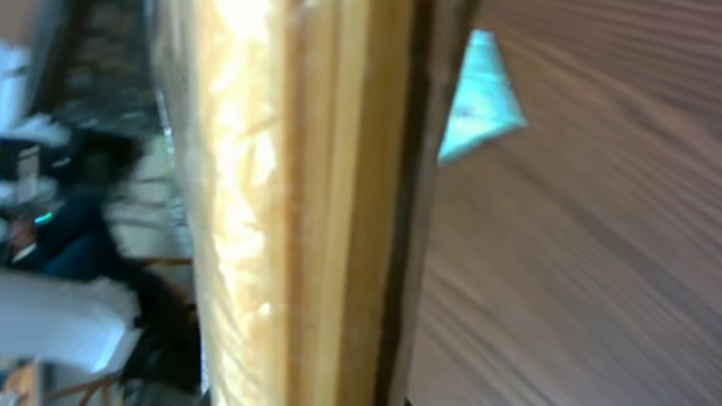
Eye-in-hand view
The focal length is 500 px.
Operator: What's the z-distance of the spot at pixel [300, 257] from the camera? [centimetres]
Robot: Approximately 6.1 centimetres
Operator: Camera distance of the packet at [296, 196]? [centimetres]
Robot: Approximately 5.9 centimetres
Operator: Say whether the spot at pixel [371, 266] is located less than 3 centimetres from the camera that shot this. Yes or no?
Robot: No
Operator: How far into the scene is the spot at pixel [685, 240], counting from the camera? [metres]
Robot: Approximately 0.286 metres
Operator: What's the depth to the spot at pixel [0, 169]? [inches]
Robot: Approximately 111.7 inches
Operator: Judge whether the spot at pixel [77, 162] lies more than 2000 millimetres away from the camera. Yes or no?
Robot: Yes
